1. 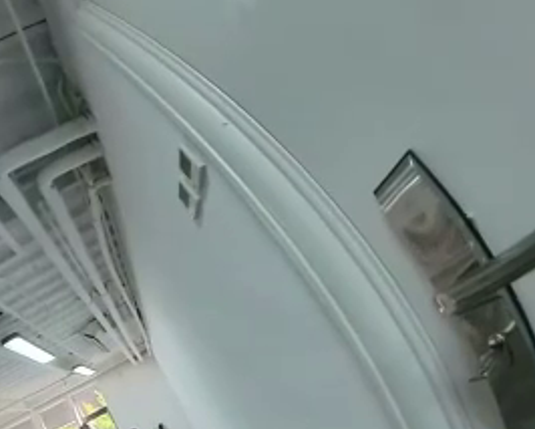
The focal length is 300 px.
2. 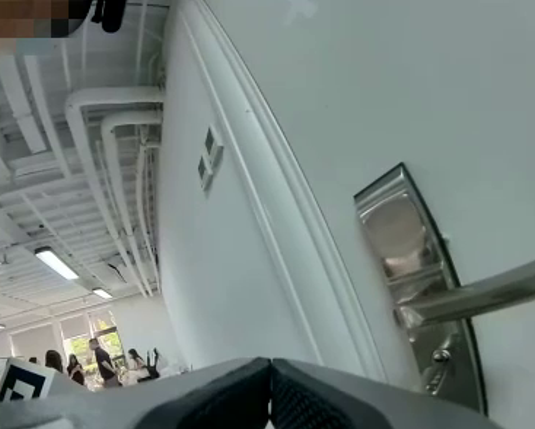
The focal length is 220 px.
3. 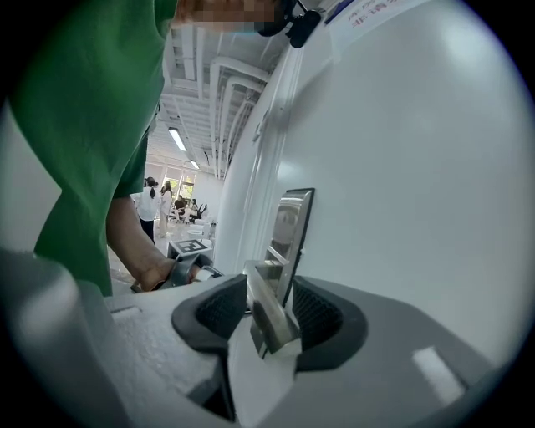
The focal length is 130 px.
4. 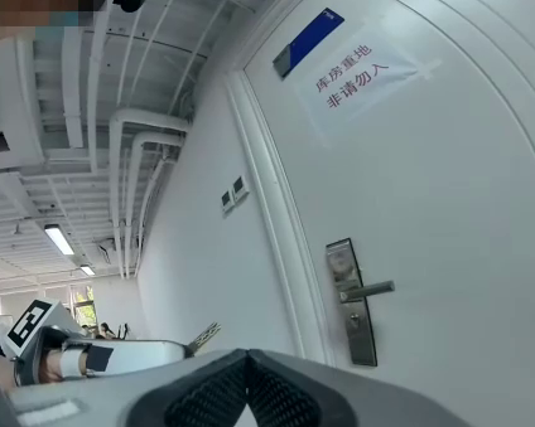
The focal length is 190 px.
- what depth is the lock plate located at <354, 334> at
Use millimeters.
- 383 millimetres.
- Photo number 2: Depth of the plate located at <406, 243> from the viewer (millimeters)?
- 194 millimetres.
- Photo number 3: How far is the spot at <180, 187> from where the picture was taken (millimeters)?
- 4609 millimetres.
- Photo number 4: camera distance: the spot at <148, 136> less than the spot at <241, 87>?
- No.
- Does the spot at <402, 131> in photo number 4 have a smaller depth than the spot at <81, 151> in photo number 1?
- Yes.
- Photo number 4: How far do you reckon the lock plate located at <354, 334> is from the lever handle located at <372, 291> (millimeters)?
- 121 millimetres.
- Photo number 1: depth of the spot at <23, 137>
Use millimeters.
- 1187 millimetres.
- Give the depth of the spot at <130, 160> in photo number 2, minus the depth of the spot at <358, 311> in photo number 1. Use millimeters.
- 1041 millimetres.
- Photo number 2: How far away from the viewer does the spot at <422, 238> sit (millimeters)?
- 181 millimetres.
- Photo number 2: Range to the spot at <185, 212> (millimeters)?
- 948 millimetres.
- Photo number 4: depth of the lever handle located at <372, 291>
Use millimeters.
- 371 millimetres.
